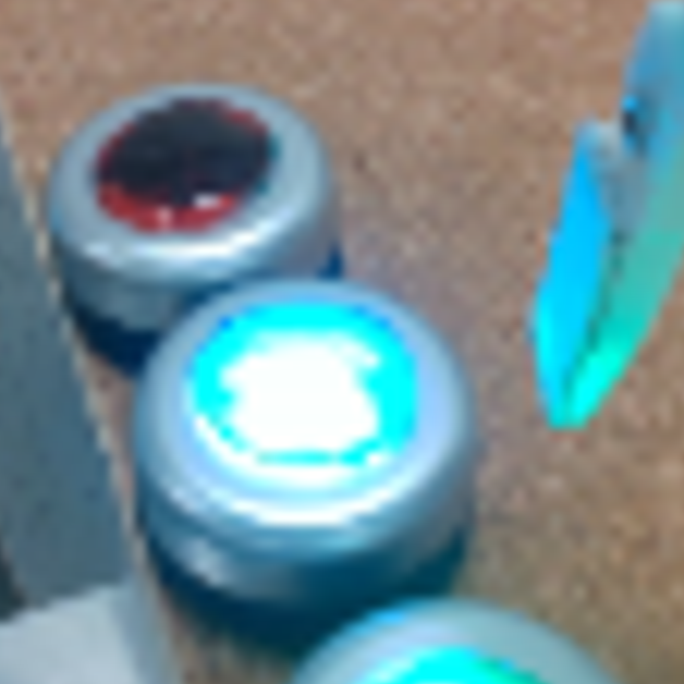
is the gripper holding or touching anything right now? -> No, nothing visible.
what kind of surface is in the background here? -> A brown, speckled surface that looks a bit like cork or particle board.
Is the distance from the camera to the lit blue button at (299, 409) smaller than the distance from the camera to the point at (152, 6)? Return a boolean. -> True
How far into the scene is the point at (189, 421), counting from the camera (centimetres)? -> 24.4cm
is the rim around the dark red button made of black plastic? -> No, the rim is silver.
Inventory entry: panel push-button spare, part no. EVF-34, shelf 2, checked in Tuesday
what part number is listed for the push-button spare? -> The listed part number is EVF-34.
